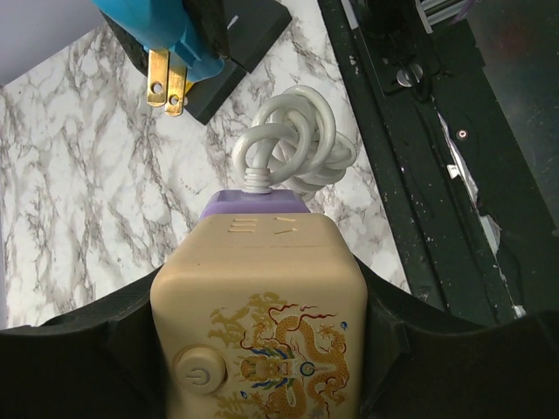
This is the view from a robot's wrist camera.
> Is the point at (x=207, y=312) nearer than 2 inches to the camera or not?
No
> How far into the scene is the point at (x=223, y=341), counting from the camera? Use a full sentence.
The camera is separated from the point at (x=223, y=341) by 2.0 inches.
> Find the depth of the point at (x=356, y=313). Use a full sentence.
The distance between the lens and the point at (x=356, y=313) is 3.4 inches.
> From the camera, how far is the point at (x=231, y=115)? Use a full sentence.
The point at (x=231, y=115) has a depth from the camera of 20.1 inches.
> Give me the range from the camera to the point at (x=536, y=65). Use a full sentence.
The estimated depth of the point at (x=536, y=65) from the camera is 14.7 inches.
> Say how far the point at (x=207, y=312) is from the point at (x=268, y=124). Use a full sentence.
Measured in 3D, the distance from the point at (x=207, y=312) to the point at (x=268, y=124) is 3.9 inches.
